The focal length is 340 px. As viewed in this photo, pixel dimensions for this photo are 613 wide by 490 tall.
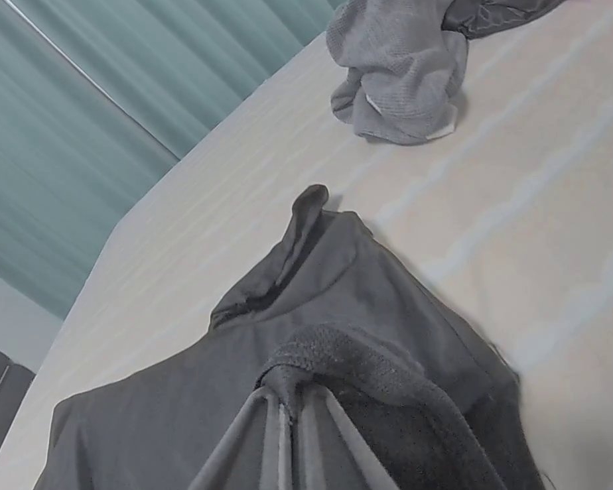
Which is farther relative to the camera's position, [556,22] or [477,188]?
[556,22]

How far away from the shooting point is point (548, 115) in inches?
8.33

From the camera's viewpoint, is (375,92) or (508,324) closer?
(508,324)

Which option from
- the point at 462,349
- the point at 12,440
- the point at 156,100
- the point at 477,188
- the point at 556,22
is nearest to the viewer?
the point at 462,349

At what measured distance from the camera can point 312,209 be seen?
0.307 meters

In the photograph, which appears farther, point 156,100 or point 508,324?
point 156,100

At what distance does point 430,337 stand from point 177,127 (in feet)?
5.184

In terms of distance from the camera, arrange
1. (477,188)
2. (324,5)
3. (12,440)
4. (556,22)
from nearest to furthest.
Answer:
(477,188)
(556,22)
(12,440)
(324,5)

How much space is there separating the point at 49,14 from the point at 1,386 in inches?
82.92

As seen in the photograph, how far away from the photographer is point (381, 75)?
290mm

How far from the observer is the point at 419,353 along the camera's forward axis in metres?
0.171

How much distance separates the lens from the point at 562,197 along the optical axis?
174 millimetres

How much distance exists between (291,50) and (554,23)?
4.191 feet

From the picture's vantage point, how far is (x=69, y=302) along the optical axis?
2078mm

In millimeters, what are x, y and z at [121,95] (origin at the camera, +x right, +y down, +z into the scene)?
(-845, -672, 1344)

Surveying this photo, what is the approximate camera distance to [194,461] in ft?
0.754

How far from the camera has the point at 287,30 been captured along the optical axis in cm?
127.7

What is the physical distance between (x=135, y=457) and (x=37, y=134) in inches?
70.41

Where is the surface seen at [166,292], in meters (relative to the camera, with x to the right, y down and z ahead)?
(-0.203, 0.071, 0.478)

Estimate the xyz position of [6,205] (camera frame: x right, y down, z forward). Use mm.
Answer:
(-1757, -194, 1575)

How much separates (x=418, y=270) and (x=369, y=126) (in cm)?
16.7

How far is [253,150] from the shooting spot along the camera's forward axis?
0.625 m

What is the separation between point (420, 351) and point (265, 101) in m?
0.824
